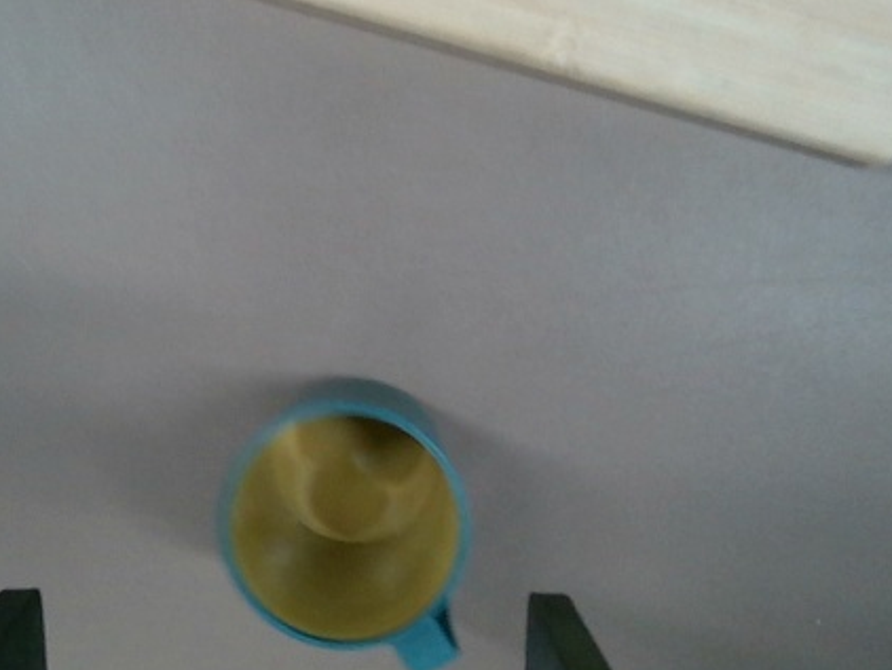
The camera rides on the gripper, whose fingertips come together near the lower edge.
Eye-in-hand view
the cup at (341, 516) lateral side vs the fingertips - Right
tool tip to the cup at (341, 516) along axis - 19cm
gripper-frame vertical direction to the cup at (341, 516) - Down
